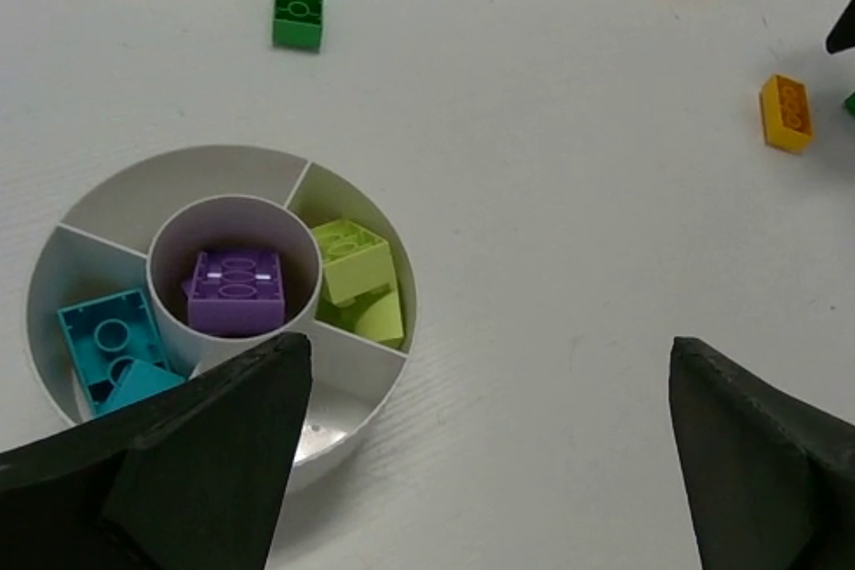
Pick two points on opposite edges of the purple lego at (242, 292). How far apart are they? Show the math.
Actual span ≈ 3.2 cm
Endpoints: (187, 292), (282, 292)
Apparent span = 282 − 187 = 95 px
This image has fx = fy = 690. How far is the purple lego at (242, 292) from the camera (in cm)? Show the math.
Depth = focal length × actual span / apparent span = 690 × 3.2 / 95 = 23.2 cm
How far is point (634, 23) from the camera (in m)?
0.594
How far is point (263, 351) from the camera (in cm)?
13.0
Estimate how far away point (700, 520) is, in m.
0.124
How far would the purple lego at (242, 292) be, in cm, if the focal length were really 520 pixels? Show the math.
Depth = focal length × actual span / apparent span = 520 × 3.2 / 95 = 17.5 cm
